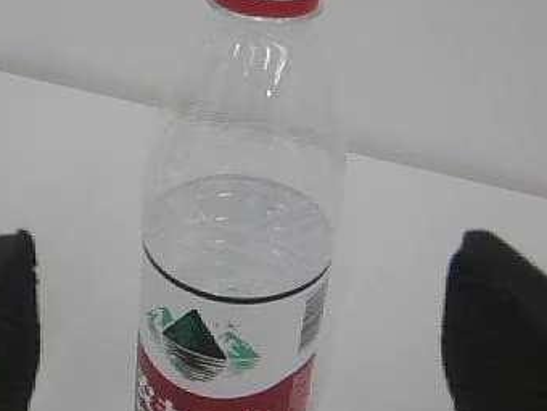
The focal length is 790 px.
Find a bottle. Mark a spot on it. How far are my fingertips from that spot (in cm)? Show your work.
Where the fingertips would meet: at (237, 260), depth ≈ 12.1 cm
Bottle: at (232, 284), depth ≈ 23.0 cm
Forward = object depth − fingertip depth = 23.0 − 12.1 = 10.9 cm
Right of the fingertips ≈ -0.3 cm
Down from the fingertips ≈ 3.0 cm
Total distance = √(forward² + right² + down²) = √(10.9² + (-0.3)² + 3.0²) = 11.3 cm
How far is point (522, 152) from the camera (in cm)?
52.1
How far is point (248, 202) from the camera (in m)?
0.227
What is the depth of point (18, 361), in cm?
10.8
